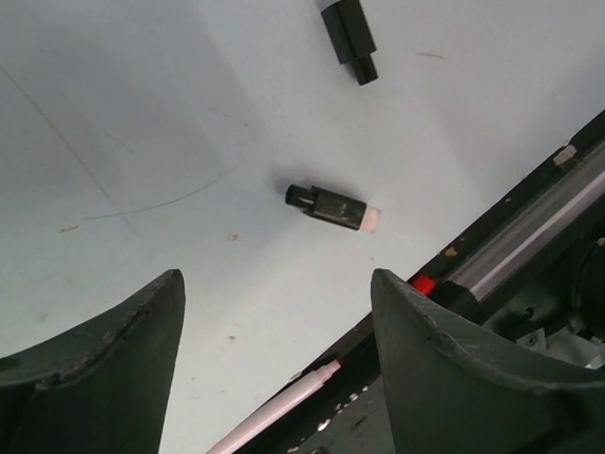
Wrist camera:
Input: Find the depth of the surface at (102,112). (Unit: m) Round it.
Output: 0.16
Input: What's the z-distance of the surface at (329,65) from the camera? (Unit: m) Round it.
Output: 0.19
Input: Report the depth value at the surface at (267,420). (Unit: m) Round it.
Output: 0.22
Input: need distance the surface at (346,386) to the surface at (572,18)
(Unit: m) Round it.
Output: 0.21
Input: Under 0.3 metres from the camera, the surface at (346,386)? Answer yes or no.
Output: yes
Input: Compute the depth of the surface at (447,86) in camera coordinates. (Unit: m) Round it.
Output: 0.21
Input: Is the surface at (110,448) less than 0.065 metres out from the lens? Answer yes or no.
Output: no
